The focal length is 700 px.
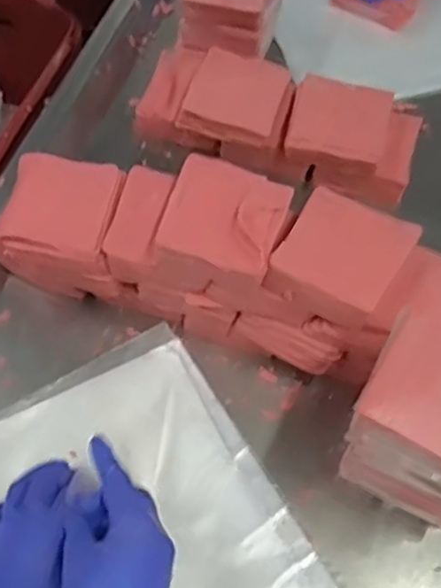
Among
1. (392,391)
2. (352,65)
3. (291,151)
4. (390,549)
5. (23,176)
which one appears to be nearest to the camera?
(392,391)

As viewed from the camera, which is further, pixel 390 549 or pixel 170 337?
pixel 170 337

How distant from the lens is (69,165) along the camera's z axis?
60.2cm

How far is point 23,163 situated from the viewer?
60.8 cm

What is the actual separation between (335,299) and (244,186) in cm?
11.4

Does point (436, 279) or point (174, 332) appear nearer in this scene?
point (436, 279)

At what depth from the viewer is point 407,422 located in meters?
0.434

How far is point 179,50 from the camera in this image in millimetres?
772

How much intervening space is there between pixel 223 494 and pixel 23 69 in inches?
29.46

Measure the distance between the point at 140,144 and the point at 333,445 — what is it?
371mm

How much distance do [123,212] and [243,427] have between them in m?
0.207

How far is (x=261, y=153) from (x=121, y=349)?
0.242m

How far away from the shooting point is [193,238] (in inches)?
21.13

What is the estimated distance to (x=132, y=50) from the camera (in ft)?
2.654

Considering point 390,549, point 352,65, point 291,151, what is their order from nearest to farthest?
point 390,549, point 291,151, point 352,65

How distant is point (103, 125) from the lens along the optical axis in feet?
2.491

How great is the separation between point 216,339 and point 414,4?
0.507m

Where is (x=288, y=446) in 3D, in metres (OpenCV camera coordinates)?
(0.057, 0.129, 0.586)

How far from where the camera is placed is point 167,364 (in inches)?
24.16

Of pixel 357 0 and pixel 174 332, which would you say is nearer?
pixel 174 332

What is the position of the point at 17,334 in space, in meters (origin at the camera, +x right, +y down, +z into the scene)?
(-0.183, 0.036, 0.616)

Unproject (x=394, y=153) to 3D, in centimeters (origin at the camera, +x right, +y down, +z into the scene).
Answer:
(17.0, -13.6, 71.4)

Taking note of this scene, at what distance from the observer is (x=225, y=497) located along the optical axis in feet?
1.828
